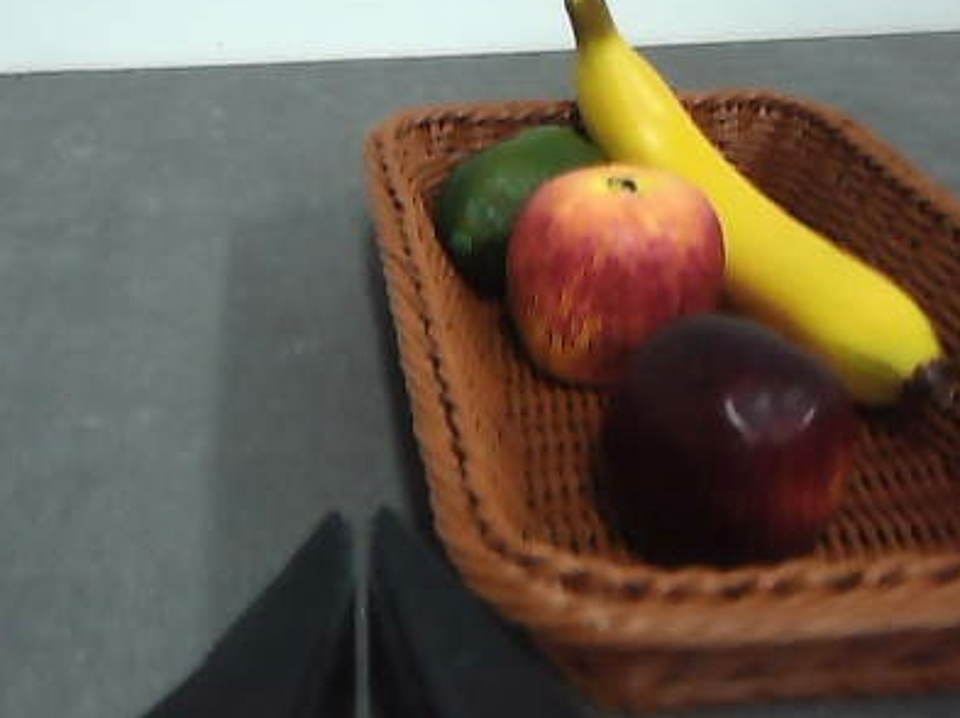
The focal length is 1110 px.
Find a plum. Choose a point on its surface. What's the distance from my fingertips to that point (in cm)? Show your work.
Where the fingertips would meet: pixel (371, 543), depth: about 12.3 cm
Plum: pixel (729, 435), depth: about 26.8 cm
Ahead = object depth - fingertip depth = 26.8 - 12.3 = 14.5 cm
Right of the fingertips: about 8.7 cm
Down from the fingertips: about 0.9 cm
Straight-line distance = sqrt(ahead^2 + right^2 + down^2) = sqrt(14.5^2 + 8.7^2 + 0.9^2) = 16.9 cm
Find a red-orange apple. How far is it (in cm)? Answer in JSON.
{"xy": [614, 264], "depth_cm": 33.4}
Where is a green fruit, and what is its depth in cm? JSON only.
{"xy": [504, 191], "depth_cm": 40.0}
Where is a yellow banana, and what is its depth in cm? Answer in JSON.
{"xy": [751, 230], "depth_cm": 38.1}
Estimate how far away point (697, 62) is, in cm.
71.8
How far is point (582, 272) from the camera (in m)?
0.338
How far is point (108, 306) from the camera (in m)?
0.446
